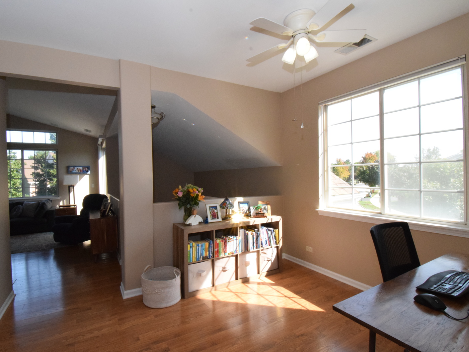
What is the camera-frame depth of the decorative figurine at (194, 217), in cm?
272.1
